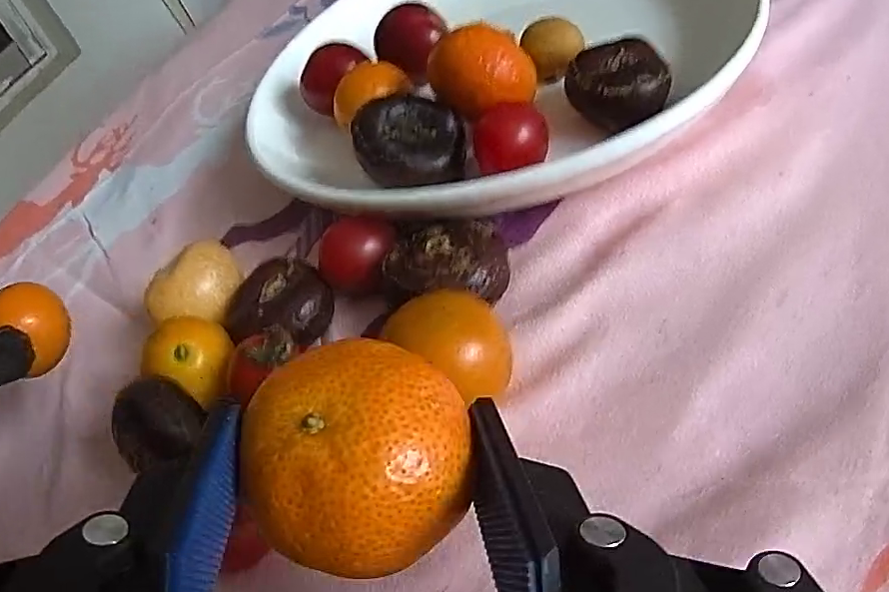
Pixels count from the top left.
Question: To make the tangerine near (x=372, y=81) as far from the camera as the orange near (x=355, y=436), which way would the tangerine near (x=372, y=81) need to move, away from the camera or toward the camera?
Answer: Toward the camera

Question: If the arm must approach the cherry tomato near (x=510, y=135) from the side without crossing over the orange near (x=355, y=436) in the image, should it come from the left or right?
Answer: Right

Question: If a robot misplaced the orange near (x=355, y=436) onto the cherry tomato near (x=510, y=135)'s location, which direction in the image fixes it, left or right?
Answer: Left

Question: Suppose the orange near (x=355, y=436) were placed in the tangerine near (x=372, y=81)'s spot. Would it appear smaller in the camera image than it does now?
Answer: Yes

